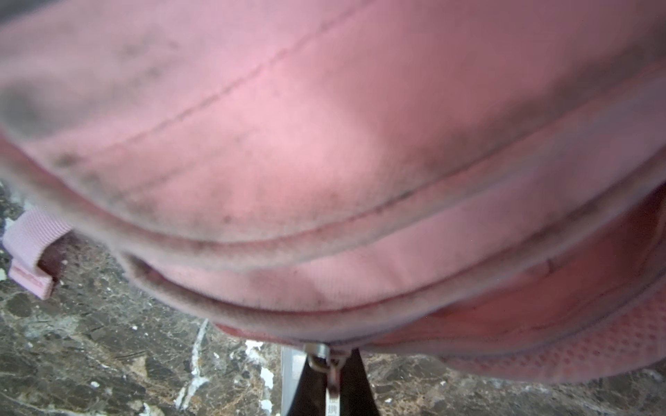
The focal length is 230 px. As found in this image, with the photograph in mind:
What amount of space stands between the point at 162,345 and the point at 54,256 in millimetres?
86

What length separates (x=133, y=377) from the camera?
0.161 m

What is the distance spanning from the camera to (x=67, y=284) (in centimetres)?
15.1

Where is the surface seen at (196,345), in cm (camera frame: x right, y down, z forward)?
(-8.9, 8.1, 15.6)

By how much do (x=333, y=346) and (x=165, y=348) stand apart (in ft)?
0.448

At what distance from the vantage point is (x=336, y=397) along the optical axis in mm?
75

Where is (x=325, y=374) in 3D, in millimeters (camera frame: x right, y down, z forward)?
(-1, 48, 75)

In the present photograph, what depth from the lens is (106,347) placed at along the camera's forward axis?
158 millimetres

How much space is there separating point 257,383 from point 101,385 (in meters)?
0.111

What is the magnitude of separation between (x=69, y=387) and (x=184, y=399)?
0.269ft

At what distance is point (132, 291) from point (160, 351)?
4.3cm

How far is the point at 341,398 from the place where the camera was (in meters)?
0.066

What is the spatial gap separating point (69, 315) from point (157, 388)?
7.3cm

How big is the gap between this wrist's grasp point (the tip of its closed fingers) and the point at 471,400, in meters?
0.132

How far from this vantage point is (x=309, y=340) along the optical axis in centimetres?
8.8

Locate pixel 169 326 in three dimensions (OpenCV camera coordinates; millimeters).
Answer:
(-106, 69, 154)

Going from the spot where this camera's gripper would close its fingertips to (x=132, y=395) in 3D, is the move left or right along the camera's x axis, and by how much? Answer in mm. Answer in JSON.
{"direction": "left", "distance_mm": 138}

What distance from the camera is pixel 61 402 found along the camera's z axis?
0.543 feet

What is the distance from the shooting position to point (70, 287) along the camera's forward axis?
0.497 ft

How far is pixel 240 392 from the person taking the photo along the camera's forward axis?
0.160 m

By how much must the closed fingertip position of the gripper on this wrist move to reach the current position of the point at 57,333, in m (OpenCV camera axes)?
(-0.184, 0.024, 0.063)
